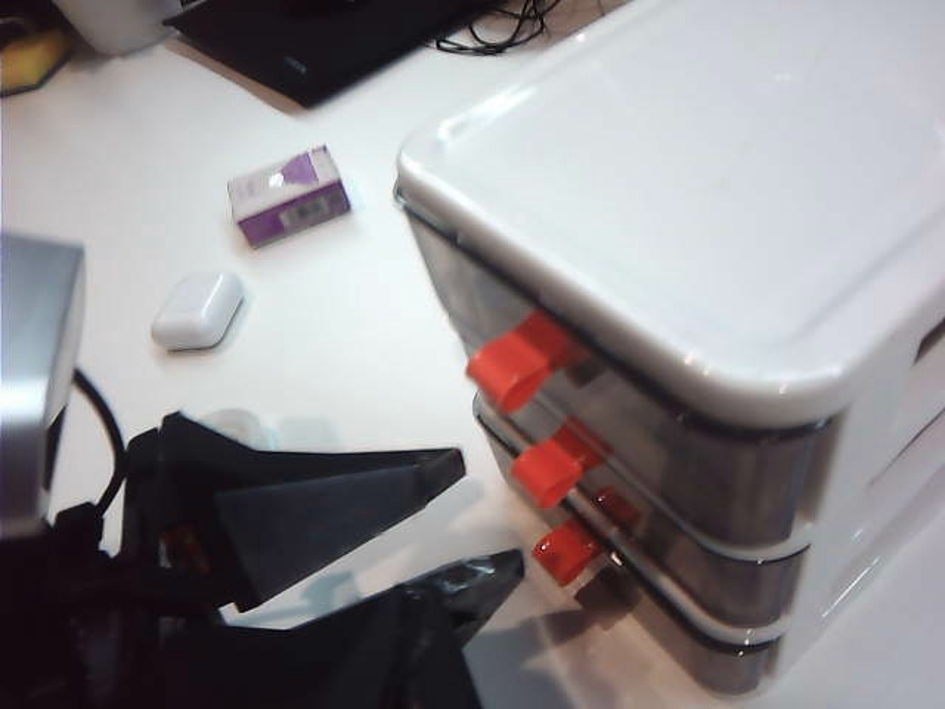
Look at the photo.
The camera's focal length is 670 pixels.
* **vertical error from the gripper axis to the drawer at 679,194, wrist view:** Up: 1.4 inches.
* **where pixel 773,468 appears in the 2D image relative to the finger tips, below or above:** Above.
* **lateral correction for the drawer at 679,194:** Right.
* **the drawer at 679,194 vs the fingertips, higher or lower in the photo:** Higher.
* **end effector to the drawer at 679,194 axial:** 3.2 inches.
